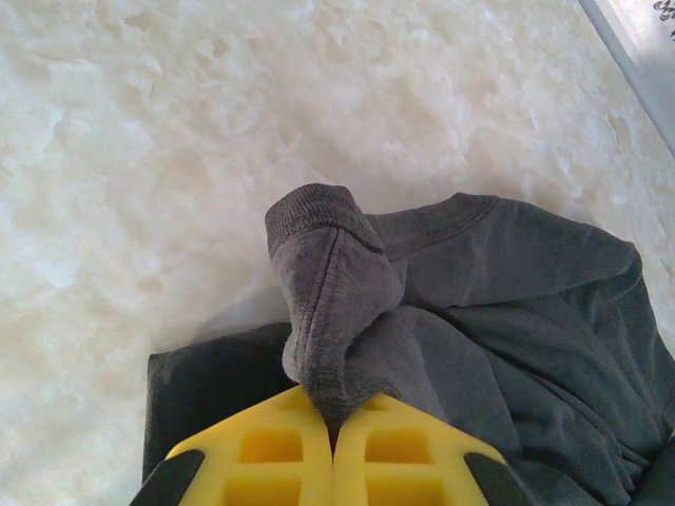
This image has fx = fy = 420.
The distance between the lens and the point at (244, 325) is 246mm.
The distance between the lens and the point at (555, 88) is 393mm.
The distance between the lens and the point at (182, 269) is 237mm.
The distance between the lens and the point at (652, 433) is 341mm.
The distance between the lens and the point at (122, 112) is 236mm.
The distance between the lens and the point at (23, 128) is 216mm.
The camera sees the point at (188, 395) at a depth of 205mm.
